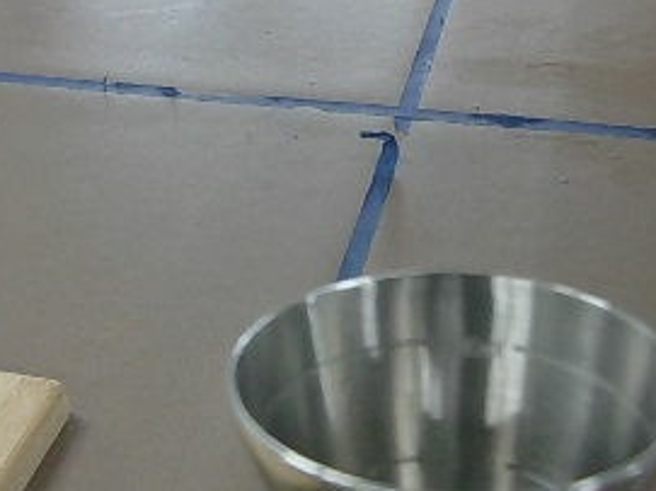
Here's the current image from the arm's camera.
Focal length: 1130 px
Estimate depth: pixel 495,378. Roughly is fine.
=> The camera is 0.24 m from pixel 495,378.
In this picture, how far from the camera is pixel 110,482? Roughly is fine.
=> I'd say 0.41 m.
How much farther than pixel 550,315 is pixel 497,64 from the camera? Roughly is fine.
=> About 0.41 m.
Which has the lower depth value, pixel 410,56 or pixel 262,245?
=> Going with pixel 262,245.
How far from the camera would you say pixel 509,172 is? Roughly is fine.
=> Around 0.56 m.
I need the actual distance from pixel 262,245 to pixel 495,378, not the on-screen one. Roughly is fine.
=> It's about 0.29 m.
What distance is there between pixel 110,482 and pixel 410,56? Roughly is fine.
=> 0.34 m or so.
